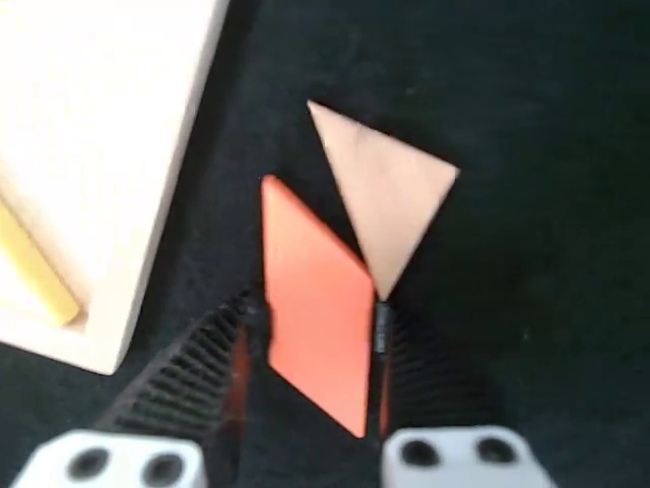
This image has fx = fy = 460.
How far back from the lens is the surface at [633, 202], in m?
0.105 metres.

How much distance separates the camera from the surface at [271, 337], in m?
0.117 metres.

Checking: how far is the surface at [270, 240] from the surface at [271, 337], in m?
0.027 metres.

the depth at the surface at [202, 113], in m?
0.098 metres.

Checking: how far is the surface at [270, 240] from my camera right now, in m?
0.106 metres.

